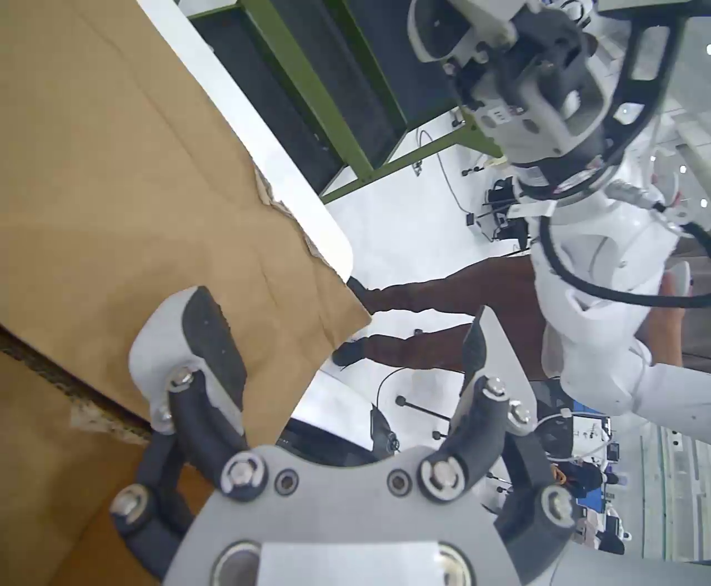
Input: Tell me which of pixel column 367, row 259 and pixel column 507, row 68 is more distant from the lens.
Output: Pixel column 367, row 259
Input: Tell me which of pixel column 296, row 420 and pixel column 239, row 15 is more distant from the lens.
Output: Pixel column 239, row 15
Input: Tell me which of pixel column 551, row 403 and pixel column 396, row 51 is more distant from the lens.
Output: Pixel column 551, row 403
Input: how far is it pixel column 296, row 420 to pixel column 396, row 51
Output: About 1.205 m
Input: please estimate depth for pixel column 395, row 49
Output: About 0.854 m
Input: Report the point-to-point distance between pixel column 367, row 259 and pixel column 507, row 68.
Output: About 1.371 m
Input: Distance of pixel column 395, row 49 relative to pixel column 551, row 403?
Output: About 2.048 m
